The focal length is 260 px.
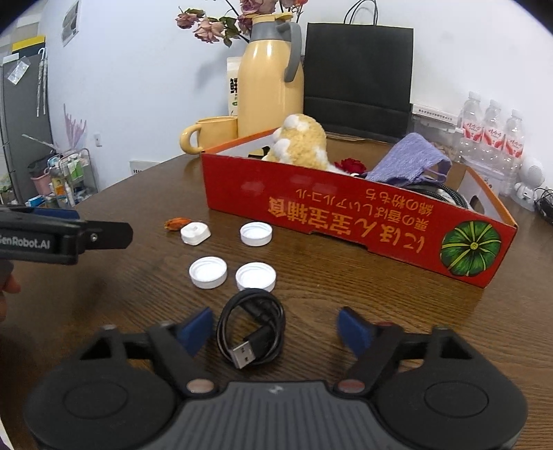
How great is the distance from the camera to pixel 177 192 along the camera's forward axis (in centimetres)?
35.5

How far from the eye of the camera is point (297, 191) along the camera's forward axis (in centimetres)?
23.4

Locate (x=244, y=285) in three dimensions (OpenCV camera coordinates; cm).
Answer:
(-2.4, 2.6, 18.7)

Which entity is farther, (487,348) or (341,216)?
(341,216)

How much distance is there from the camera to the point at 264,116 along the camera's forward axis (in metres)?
0.454

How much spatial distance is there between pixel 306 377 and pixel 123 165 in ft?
4.844

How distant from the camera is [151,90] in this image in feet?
2.794

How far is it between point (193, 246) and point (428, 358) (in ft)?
0.724

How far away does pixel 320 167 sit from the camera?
0.233 m

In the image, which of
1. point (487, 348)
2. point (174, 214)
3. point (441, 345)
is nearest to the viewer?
point (441, 345)

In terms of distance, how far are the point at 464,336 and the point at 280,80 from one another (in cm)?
48.6

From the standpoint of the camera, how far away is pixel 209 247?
0.241 metres

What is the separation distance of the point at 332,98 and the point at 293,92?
129 millimetres

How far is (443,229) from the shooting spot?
0.605ft

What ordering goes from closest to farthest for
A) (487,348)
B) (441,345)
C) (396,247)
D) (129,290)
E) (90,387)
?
1. (90,387)
2. (441,345)
3. (487,348)
4. (129,290)
5. (396,247)

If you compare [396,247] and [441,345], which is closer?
[441,345]

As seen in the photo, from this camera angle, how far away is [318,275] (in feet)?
0.685

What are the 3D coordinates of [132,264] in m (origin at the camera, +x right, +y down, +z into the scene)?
(-0.138, 0.014, 0.217)

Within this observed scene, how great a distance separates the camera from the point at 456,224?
0.176 m

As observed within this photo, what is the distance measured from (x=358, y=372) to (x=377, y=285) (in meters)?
0.150

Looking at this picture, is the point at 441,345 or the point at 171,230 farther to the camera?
the point at 171,230

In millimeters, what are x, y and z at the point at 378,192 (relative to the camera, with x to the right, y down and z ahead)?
(84, -47, 197)

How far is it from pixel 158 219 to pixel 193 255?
99 mm
